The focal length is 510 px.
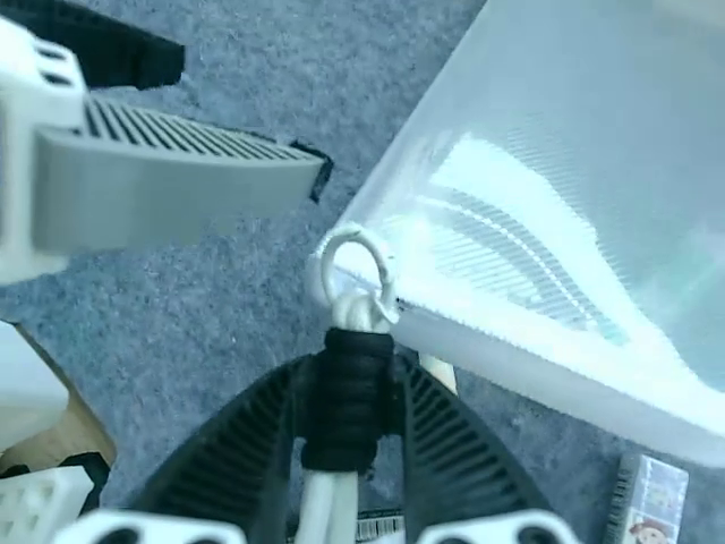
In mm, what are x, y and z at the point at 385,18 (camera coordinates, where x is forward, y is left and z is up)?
(243, -5, 120)

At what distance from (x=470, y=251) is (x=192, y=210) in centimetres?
12.7

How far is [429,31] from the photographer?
0.783 feet

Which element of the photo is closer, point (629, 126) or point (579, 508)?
point (579, 508)

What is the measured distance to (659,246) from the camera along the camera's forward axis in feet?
0.661

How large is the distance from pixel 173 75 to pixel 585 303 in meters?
0.163

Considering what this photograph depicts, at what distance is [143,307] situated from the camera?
207 millimetres

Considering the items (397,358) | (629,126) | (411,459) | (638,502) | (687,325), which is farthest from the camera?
(629,126)

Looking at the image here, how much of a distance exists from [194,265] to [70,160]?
0.437ft

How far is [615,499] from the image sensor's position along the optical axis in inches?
6.83

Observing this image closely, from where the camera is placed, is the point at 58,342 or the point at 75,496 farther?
the point at 58,342

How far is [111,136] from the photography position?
91 mm

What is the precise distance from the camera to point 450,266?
7.93 inches

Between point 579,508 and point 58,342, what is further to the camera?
point 58,342

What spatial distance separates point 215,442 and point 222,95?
18.7 cm

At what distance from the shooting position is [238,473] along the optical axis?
0.087 metres

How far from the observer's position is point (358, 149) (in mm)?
222

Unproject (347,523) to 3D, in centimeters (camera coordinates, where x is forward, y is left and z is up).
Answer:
(10.6, 0.6, -5.2)

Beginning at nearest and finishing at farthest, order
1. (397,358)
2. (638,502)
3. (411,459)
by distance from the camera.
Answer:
1. (411,459)
2. (397,358)
3. (638,502)

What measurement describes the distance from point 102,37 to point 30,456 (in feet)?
0.517

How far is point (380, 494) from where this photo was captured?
7.08 inches

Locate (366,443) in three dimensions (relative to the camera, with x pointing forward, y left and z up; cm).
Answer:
(10.9, 0.2, -3.7)

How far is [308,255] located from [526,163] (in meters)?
0.099
